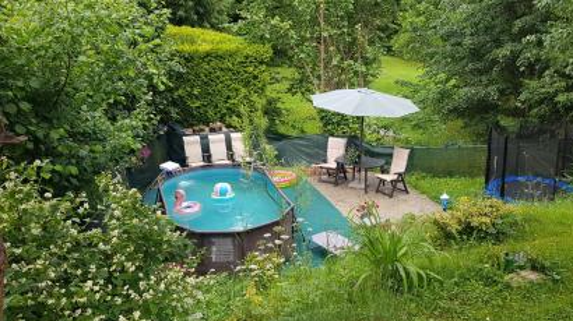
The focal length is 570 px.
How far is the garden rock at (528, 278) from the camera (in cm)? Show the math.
Opposite edges: (505, 280), (543, 274)
Real size ≈ 32.0 cm
Apparent size = √((543 − 505)² + (280 − 274)²) = 38 px
Depth = focal length × real size ÷ apparent size = 570 × 32.0 ÷ 38 = 480.0 cm
